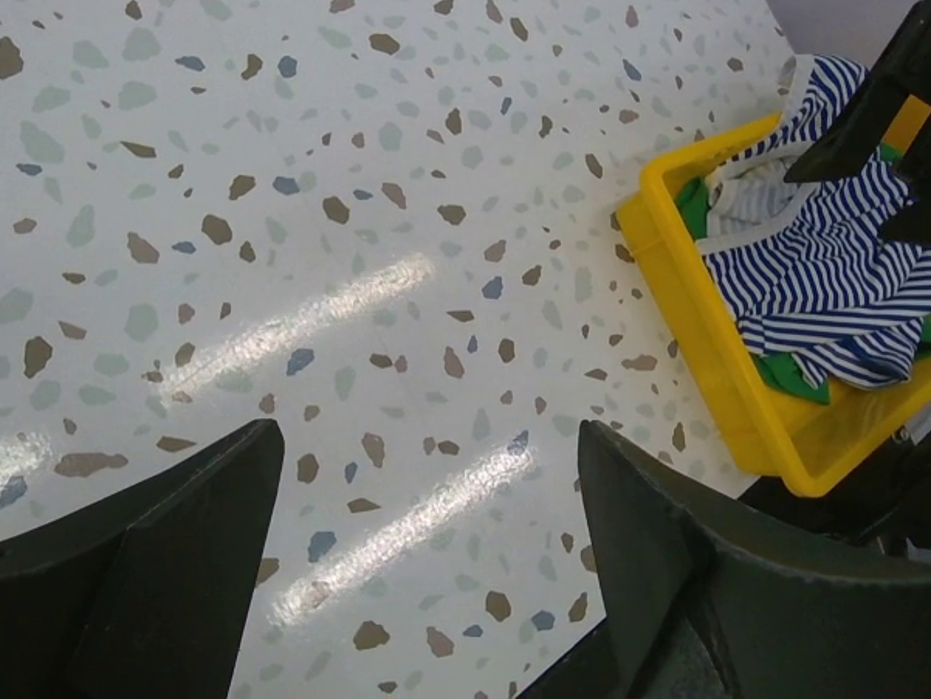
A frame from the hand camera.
[request] For moving the striped cloth at x=814, y=289 to the yellow tray at x=834, y=434, state the direction in the image: up or down.
[reply] down
[request] Hey, the gripper's getting a bit close to the green cloth at x=779, y=372 — which way should it scoot sideways to line up?
[reply] right
[request] In the picture, does the striped cloth at x=814, y=289 sit to the left or to the right of the jaws of the gripper?
[reply] right
[request] Right or left — which way should the gripper go to line up with the yellow tray at x=834, y=434?
[reply] right
[request] Is 80 mm of forward travel enough to carry the fingertips beyond the point where they line up with the green cloth at x=779, y=372? (yes/no)
[reply] no
